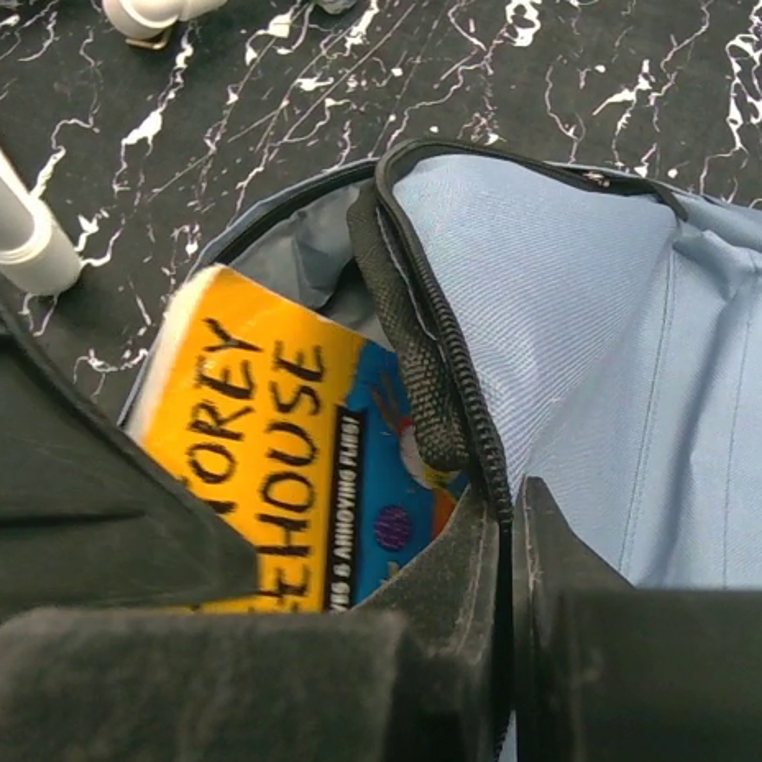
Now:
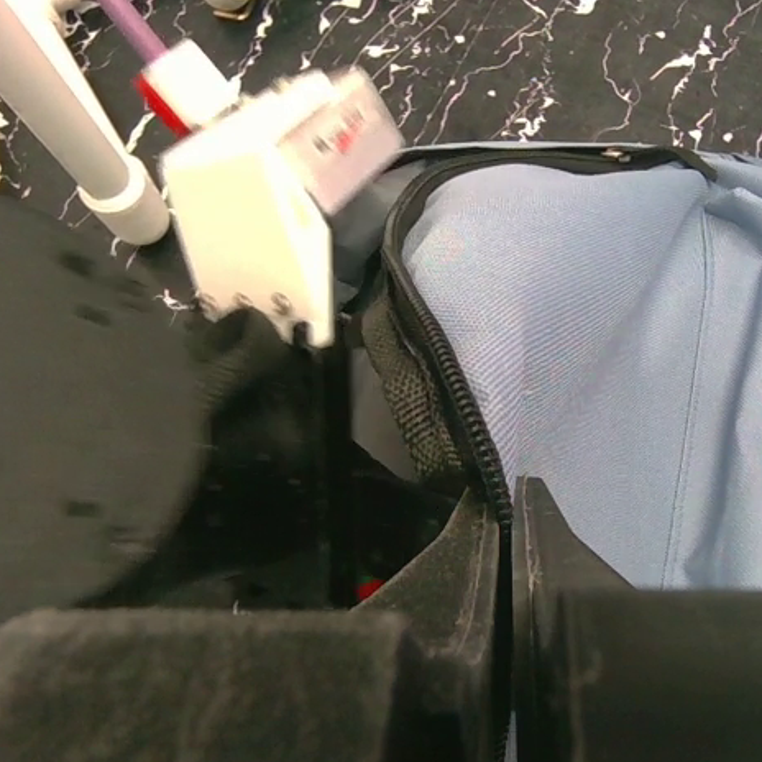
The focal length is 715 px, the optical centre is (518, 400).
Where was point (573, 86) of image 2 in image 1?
[517, 121]
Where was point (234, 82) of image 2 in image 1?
[154, 118]
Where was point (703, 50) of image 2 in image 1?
[643, 84]
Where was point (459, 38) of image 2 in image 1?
[395, 71]
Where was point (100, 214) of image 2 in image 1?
[5, 267]
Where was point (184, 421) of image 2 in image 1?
moved
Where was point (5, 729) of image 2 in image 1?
on the gripper
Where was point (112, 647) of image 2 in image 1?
on the gripper
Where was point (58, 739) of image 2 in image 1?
on the gripper
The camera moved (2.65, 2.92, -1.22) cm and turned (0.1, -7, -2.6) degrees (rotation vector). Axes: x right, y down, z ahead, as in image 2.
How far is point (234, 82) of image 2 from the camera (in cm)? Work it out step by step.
Match in image 1: (154, 118)
Lens distortion: small
With the camera's turn undone = (154, 118) rotated by (-0.1, 7, 2.6) degrees = (270, 120)
Disparity in y = 120 - 82 = 38 px
Pixels from centre = 120 - 400 = -280 px
Depth = (focal length * move down - pixels from centre * move ahead) / disparity = (715 * 2.92 - (-280) * (-1.22)) / 38 = (2087.8 - 341.6) / 38 = 1746.2 / 38 = 46.0 cm
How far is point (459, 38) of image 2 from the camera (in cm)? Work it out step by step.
Match in image 1: (395, 71)
Lens distortion: small
With the camera's turn undone = (395, 71) rotated by (-0.1, 7, 2.6) degrees = (498, 73)
Disparity in x = 498 - 459 = 39 px
Pixels from centre = 498 - 518 = -20 px
Depth = (focal length * move right - pixels from centre * move ahead) / disparity = (715 * 2.65 - (-20) * (-1.22)) / 39 = (1894.75 - 24.4) / 39 = 1870.35 / 39 = 48.0 cm
